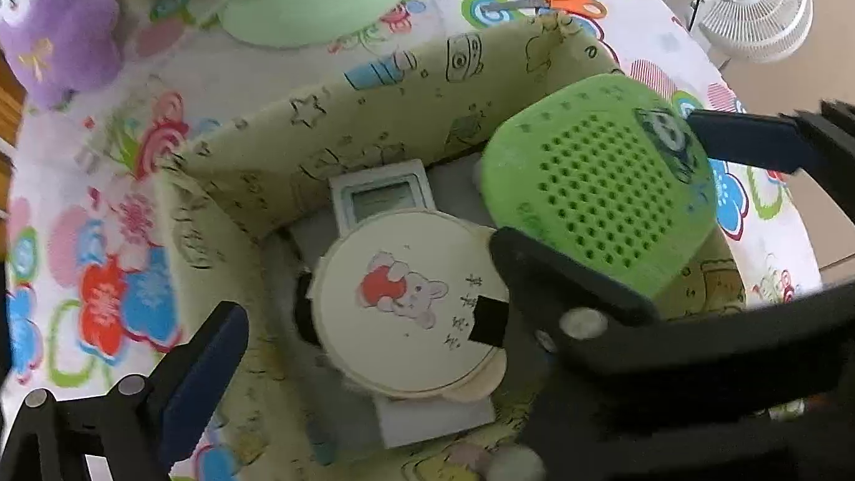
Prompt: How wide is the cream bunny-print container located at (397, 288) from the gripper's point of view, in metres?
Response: 0.060

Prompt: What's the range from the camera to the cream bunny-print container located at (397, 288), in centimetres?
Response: 13.9

